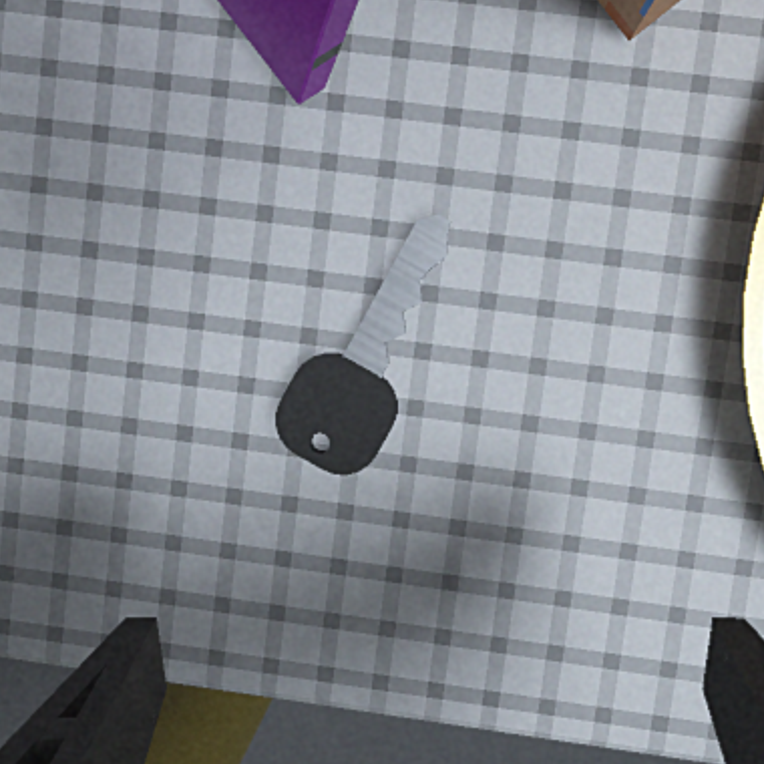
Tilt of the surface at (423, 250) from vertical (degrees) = 90
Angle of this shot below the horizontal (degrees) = 82
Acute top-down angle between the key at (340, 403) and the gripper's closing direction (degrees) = 61
